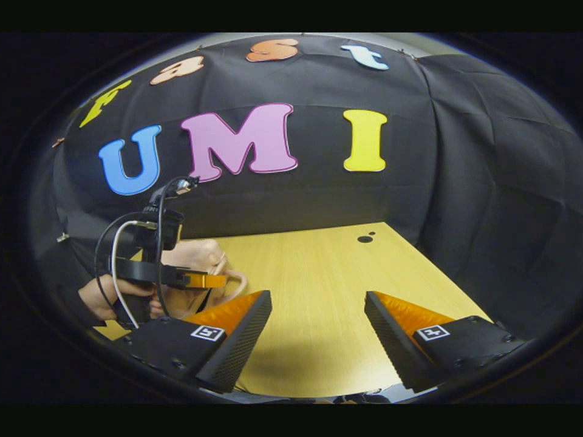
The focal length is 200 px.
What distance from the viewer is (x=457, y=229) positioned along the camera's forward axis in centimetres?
63.7

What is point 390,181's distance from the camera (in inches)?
27.29

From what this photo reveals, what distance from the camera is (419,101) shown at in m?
0.536

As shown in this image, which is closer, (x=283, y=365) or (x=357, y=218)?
(x=283, y=365)

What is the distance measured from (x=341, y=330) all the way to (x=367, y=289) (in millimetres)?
151

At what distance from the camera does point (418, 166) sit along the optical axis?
2.197 feet

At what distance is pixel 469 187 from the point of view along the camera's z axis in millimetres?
548

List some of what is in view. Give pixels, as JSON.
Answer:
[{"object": "suitcase", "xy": [194, 258]}]

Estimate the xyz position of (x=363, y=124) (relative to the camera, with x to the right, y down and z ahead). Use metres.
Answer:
(0.245, -0.384, 0.583)

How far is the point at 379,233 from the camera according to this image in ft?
2.286

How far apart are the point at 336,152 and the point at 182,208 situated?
0.612 meters

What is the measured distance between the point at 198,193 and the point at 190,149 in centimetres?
18.3

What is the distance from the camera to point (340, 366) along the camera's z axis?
0.770 feet

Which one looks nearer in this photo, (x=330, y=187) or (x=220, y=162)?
(x=220, y=162)

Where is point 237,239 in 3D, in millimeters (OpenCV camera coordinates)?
(-223, 95, 767)

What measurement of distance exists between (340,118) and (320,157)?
0.177m

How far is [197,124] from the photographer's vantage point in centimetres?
52.7

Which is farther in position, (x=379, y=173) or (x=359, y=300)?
(x=379, y=173)
